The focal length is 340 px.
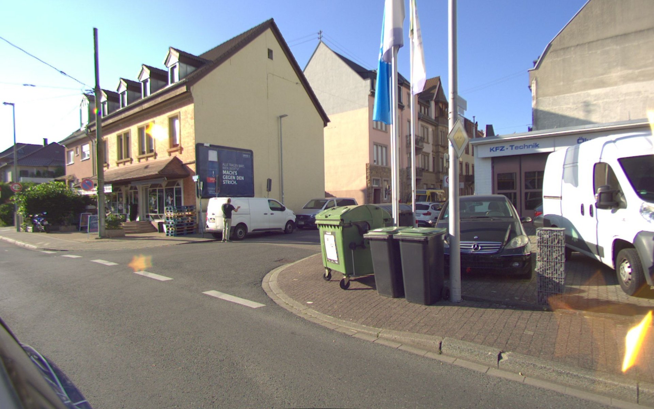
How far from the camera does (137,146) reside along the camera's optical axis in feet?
71.9

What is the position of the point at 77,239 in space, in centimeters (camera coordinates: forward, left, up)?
(1746, 1255, -181)

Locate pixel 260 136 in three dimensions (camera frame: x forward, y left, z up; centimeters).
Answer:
(2137, 386, 406)

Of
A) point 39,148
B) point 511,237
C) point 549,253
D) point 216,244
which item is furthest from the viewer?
point 39,148

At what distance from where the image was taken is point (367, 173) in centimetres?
3186

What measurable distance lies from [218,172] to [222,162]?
65 centimetres

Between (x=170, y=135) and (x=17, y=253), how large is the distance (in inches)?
355

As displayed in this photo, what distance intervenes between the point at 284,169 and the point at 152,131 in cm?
843

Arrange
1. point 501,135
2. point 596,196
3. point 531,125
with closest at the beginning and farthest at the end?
1. point 596,196
2. point 501,135
3. point 531,125

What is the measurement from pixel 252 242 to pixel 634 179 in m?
12.2

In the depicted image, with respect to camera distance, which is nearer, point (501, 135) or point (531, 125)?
point (501, 135)

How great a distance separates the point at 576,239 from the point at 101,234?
2247 cm

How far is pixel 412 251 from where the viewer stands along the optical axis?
15.9 ft

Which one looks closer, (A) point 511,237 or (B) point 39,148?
(A) point 511,237

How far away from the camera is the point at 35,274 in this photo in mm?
8067

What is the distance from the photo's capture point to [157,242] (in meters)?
15.3

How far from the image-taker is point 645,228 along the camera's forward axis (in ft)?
14.7

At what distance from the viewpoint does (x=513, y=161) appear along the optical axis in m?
15.3

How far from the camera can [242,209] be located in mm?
15577

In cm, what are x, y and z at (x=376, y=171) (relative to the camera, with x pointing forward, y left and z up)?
(3264, -520, 297)

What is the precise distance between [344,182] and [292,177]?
35.0 feet

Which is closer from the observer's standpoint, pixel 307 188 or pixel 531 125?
pixel 307 188

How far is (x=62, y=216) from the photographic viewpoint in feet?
81.2
